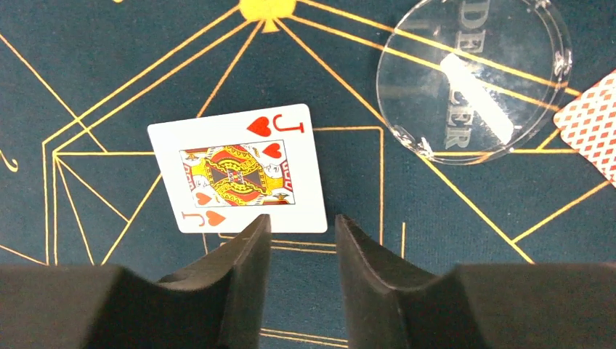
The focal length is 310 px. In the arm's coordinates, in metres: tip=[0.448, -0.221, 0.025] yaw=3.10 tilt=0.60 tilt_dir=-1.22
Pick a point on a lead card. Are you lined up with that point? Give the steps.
Lead card: pixel (236, 159)
Going straight down, the gripper lands at: (307, 212)
Gap right in the image ≈ -0.036 m
Gap up in the image ≈ 0.025 m
Image right, in the arm's axes = (cos(yaw), sin(yaw)) = (cos(3.10), sin(3.10)) = (-0.999, 0.042)
Image up, in the arm's axes = (-sin(yaw), cos(yaw)) = (-0.042, -0.999)
Move = gap right × image right + gap up × image up = -0.036 × (-0.999, 0.042) + 0.025 × (-0.042, -0.999) = (0.035, -0.026) m
Goal = tip + move = (0.448, -0.221) + (0.035, -0.026) = (0.483, -0.247) m
Distance to move = √(0.035² + (-0.026)²) = 0.044 m
Lined up (within 0.02 m)? 0.044 ≥ 0.02, so no
